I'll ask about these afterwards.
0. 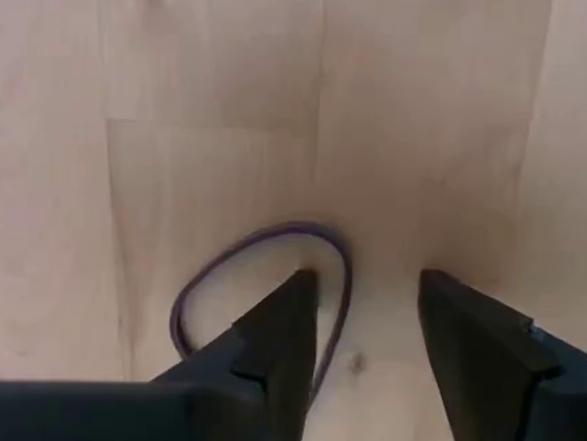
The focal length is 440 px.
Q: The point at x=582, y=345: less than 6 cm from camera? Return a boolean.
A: false
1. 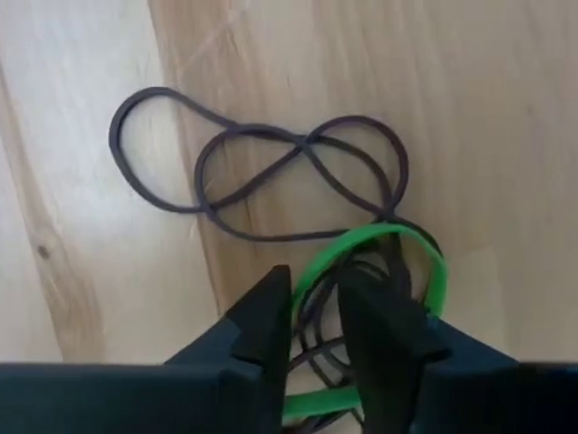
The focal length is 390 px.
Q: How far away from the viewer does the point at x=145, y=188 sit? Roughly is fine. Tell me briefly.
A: Roughly 11 cm from the viewpoint.
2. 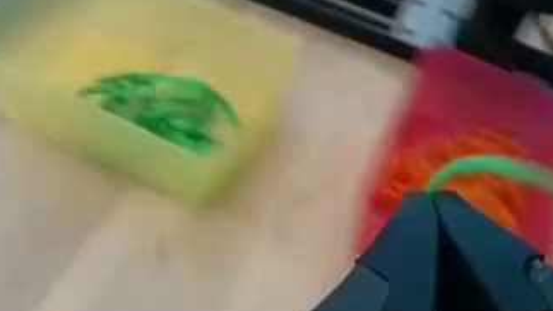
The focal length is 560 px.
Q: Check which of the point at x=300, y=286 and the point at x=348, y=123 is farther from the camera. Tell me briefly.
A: the point at x=348, y=123
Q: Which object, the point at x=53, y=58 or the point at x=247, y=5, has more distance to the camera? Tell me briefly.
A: The point at x=247, y=5, I'd say.
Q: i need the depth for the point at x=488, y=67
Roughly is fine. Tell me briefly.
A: Close to 41 cm.
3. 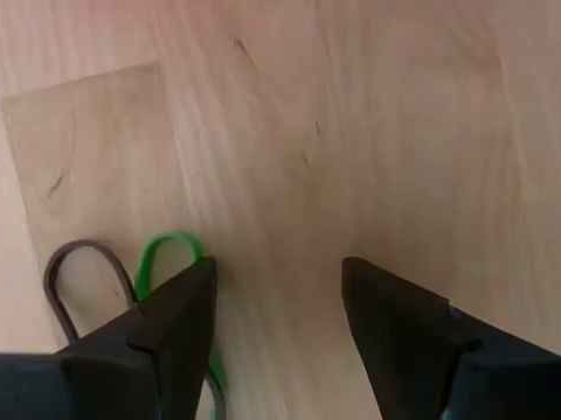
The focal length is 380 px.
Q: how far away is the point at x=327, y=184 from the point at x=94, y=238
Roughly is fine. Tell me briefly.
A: Straight line: 7 cm.
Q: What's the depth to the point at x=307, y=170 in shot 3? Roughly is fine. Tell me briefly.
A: Looks like 10 cm.
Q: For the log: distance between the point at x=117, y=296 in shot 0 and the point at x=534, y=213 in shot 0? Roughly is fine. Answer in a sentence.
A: It comes to 9 cm.
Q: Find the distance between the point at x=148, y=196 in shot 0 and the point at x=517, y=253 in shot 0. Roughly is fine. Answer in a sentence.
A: They're about 8 cm apart.
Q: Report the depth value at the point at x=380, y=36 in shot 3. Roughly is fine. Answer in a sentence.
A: It's roughly 10 cm from the lens.
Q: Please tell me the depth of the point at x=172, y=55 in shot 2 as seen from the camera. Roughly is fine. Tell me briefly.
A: Roughly 47 cm from the viewpoint.
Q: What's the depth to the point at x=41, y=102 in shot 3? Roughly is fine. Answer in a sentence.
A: The point at x=41, y=102 in shot 3 sits about 10 cm away.
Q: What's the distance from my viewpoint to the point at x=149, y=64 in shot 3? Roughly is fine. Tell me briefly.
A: Looks like 10 cm.
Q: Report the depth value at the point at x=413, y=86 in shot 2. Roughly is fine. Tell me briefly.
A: Estimated at 41 cm.
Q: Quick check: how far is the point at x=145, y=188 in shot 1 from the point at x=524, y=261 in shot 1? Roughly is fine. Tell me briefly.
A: Roughly 13 cm.
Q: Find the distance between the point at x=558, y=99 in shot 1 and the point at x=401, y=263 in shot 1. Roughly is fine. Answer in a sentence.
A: I get 8 cm.
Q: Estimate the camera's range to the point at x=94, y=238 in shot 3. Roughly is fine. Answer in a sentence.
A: I'd estimate 10 cm.
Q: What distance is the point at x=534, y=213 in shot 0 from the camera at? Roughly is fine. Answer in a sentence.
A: It's about 8 cm away.
